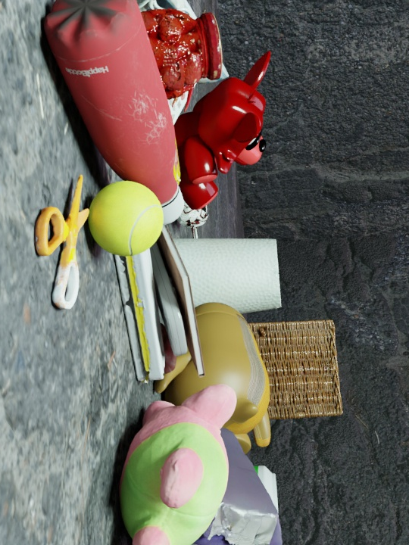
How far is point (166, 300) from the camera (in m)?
0.796
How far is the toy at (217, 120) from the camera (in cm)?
96.0
